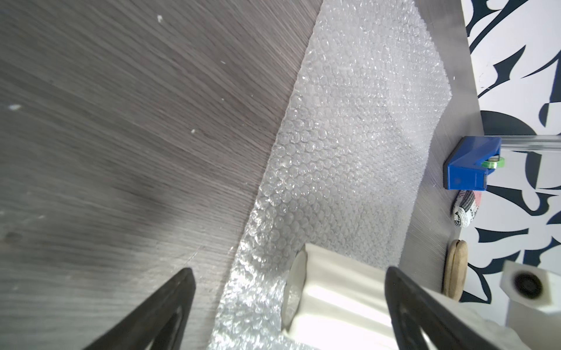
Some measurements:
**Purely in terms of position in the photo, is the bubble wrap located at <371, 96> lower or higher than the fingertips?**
Higher.

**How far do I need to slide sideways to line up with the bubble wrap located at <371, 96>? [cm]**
Right: 10.0 cm.

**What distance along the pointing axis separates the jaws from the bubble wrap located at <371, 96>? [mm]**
Approx. 174 mm.

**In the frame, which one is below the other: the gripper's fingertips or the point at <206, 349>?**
The point at <206, 349>.

